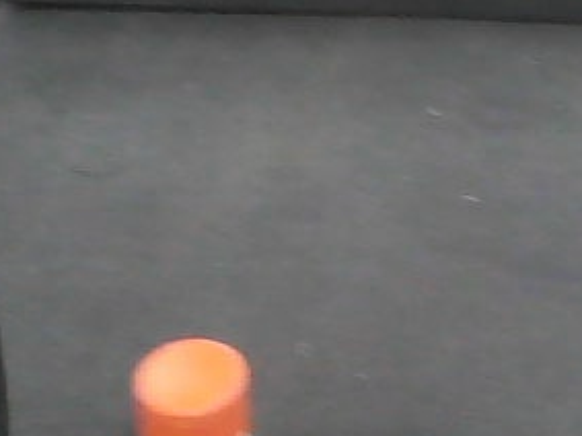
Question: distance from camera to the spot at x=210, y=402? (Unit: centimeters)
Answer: 43.6 centimeters from the camera.

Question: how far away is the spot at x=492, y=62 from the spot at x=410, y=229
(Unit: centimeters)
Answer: Just about 24.2 centimeters.

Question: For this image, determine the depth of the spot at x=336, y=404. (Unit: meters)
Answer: I'd estimate 0.540 meters.

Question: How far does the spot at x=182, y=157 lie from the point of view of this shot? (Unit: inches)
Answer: 28.4 inches, roughly.

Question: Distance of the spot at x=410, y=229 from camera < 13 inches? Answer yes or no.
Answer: No.

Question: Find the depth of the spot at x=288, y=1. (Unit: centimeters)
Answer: The depth is 89.7 centimeters.

